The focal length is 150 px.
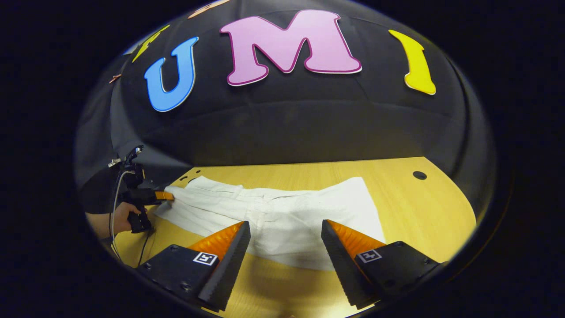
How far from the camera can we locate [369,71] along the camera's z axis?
0.257 meters

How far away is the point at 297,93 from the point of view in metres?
0.339

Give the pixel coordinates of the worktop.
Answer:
(423, 207)

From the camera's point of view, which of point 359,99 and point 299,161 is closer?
point 359,99

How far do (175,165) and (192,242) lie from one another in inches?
21.18

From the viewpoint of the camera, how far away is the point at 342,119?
1.217 ft

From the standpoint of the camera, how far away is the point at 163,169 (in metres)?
0.550

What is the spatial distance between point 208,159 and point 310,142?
420 millimetres

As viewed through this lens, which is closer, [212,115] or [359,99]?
[359,99]

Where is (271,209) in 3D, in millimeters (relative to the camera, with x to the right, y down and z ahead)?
(-28, 124, 314)

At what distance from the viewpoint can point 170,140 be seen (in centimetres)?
48.6

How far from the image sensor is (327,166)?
1.574 feet

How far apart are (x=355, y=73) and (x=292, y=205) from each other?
427mm

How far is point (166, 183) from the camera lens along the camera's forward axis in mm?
493

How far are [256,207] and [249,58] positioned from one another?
1.465 feet

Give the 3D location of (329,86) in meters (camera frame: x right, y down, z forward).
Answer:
(0.124, -0.230, 0.313)

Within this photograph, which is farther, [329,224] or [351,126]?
[351,126]

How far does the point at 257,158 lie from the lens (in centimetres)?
51.2
